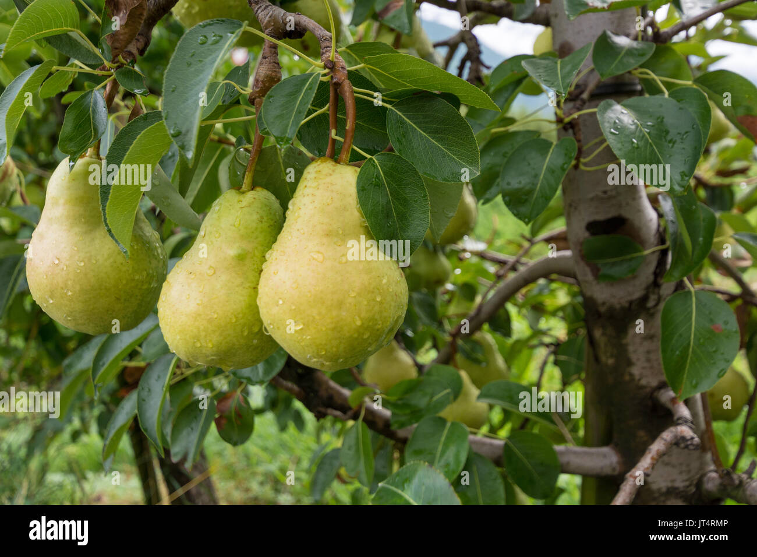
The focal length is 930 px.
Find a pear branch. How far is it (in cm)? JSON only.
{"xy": [380, 421], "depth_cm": 83.6}
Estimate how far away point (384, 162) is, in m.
0.494
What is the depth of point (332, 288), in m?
0.470
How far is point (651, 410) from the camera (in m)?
0.823
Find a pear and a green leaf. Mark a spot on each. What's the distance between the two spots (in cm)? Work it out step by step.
Pear: at (330, 277), depth ≈ 47.1 cm
Green leaf: at (194, 78), depth ≈ 45.4 cm
Offset across the image ≈ 11.7 cm
Depth offset = 47.1 - 45.4 = 1.7 cm
Total distance = sqrt(offset across the image^2 + depth offset^2) = sqrt(11.7^2 + 1.7^2) = 11.8 cm
